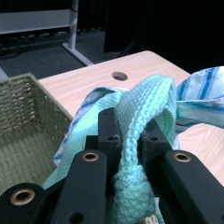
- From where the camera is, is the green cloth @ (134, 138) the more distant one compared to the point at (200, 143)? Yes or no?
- No.
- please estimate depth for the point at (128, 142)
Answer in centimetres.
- 8.4 centimetres.
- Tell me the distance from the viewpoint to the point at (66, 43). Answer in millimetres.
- 2137 millimetres.
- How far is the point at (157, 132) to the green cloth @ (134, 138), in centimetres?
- 1.0 centimetres.
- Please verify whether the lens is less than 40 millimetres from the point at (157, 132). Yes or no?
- No.
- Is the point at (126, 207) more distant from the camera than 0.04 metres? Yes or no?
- Yes.
